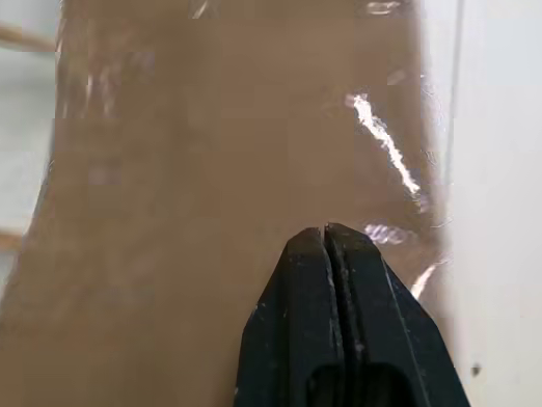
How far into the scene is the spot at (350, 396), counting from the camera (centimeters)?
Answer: 6.1 cm.
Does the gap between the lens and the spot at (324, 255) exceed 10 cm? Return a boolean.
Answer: False
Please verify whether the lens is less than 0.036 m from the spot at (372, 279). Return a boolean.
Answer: False
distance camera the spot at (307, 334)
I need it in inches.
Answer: 2.4 in.
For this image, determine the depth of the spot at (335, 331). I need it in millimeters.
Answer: 63 mm.
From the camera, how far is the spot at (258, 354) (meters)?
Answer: 0.061 m.
